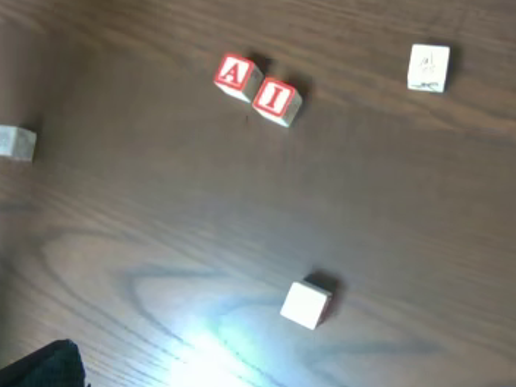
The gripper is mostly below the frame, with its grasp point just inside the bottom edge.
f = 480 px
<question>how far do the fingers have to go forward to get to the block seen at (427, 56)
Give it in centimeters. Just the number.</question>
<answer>33.6</answer>
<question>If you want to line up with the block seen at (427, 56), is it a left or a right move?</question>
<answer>right</answer>
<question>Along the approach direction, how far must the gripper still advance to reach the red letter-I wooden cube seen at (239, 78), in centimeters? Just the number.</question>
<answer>36.0</answer>
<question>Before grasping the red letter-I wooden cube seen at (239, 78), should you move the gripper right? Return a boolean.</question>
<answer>false</answer>
